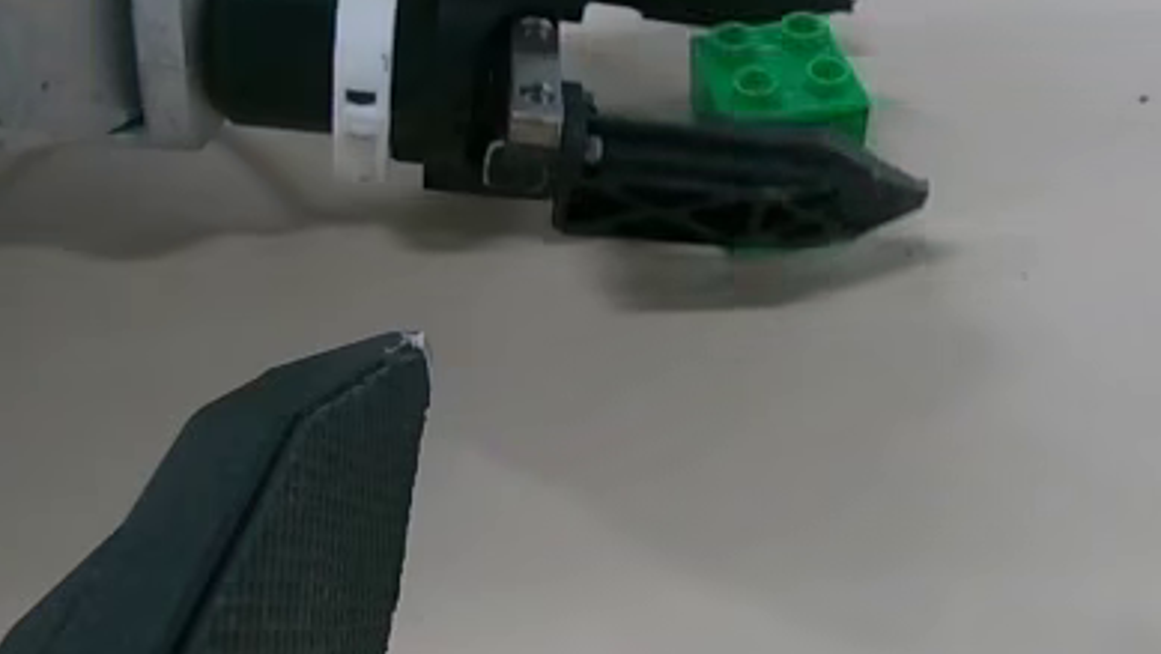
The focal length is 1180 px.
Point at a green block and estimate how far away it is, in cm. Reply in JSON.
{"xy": [783, 70], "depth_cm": 25.3}
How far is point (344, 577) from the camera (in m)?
0.080
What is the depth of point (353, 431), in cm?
8.3
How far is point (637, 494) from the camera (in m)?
0.213
